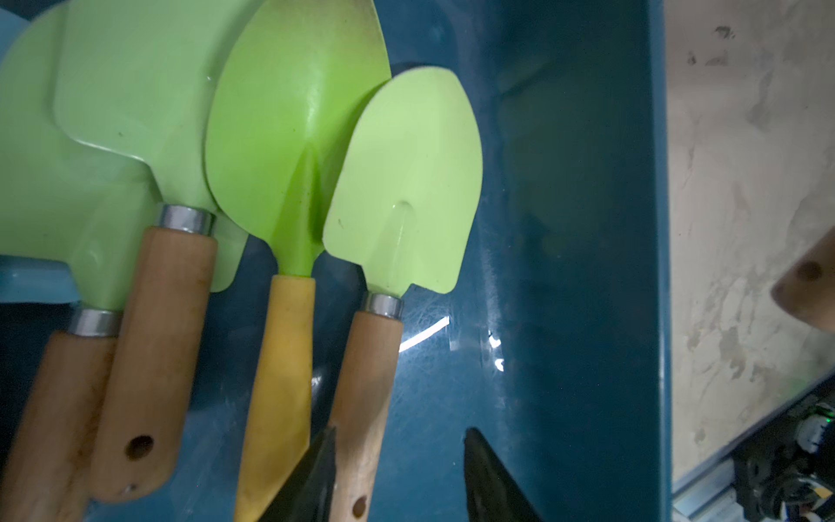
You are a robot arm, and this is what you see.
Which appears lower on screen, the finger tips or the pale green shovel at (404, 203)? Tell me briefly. The finger tips are lower in the picture.
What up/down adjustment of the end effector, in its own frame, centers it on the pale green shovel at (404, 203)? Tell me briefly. Shift 4.9 centimetres up.
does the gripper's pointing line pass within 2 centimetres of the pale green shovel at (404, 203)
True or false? False
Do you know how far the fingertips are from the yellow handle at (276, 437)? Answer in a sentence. Measured from the fingertips, the yellow handle at (276, 437) is 4.9 centimetres away.
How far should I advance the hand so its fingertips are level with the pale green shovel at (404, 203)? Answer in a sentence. The approach depth from the fingertips to the pale green shovel at (404, 203) is about 6.0 centimetres.
